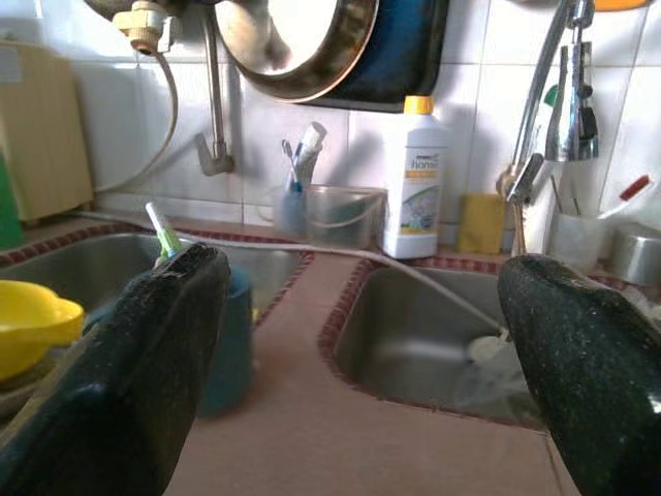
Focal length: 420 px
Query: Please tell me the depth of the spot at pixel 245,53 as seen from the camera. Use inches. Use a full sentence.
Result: Seen from the camera, the spot at pixel 245,53 lies at a depth of 24.1 in.
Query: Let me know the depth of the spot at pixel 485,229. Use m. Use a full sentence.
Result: In camera coordinates, the spot at pixel 485,229 has a depth of 0.631 m.
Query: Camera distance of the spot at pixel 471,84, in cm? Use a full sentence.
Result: In this image, the depth of the spot at pixel 471,84 is roughly 60.8 cm.
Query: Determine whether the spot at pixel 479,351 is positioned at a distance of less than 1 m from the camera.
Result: yes
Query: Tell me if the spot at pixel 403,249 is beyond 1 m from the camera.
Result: no
